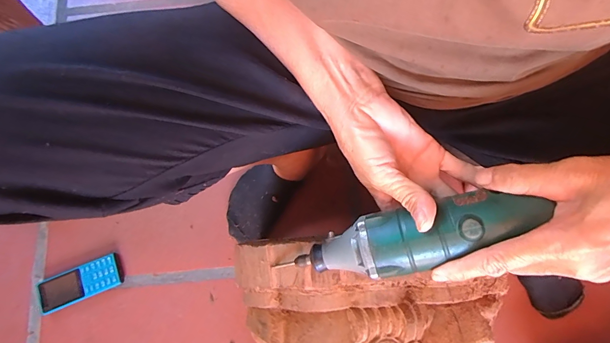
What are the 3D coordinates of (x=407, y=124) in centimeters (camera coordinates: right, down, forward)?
(8.5, -3.9, 27.5)

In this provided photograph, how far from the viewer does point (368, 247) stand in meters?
0.252

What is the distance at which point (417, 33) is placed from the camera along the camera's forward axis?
218mm

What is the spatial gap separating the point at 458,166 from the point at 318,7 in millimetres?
170

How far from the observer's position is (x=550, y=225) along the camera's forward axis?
204mm

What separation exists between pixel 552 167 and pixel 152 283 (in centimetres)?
53.8

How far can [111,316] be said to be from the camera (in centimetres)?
51.2

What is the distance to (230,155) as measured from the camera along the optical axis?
0.277 m

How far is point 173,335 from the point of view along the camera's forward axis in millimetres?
503

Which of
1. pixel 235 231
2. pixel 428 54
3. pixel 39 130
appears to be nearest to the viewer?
pixel 39 130

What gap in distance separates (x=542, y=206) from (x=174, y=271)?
49.7 cm

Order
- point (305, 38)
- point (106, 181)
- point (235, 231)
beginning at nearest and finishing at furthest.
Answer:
1. point (106, 181)
2. point (305, 38)
3. point (235, 231)

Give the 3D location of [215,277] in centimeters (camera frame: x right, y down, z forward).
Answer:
(-14.1, 16.7, 51.9)

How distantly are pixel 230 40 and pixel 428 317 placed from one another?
1.009ft

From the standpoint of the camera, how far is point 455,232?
0.233 m

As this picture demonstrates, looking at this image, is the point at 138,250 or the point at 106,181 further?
the point at 138,250

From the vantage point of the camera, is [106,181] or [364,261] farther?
[364,261]

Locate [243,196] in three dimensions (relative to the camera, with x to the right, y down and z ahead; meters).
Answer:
(-0.098, 0.040, 0.524)

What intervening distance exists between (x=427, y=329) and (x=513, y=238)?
144 mm

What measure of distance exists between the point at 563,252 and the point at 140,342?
550mm

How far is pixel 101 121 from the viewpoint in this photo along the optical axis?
7.91 inches

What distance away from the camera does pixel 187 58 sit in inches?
9.63

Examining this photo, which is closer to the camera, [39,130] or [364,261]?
[39,130]
